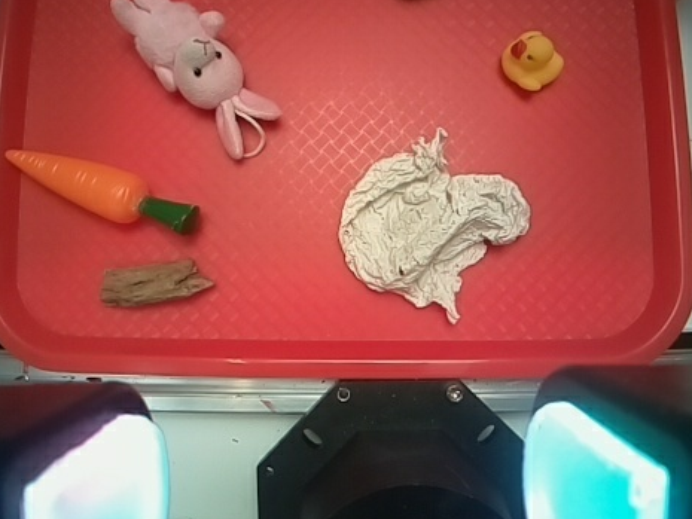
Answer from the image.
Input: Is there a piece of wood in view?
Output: Yes, there is a small brown piece of wood.
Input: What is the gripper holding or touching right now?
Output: The gripper isn't holding or touching anything.
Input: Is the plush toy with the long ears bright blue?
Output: No, it's pink.
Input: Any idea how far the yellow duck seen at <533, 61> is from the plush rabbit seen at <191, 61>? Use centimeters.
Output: 19
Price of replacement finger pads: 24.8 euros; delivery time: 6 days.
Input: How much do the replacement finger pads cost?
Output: The replacement finger pads cost 24.8 euros.
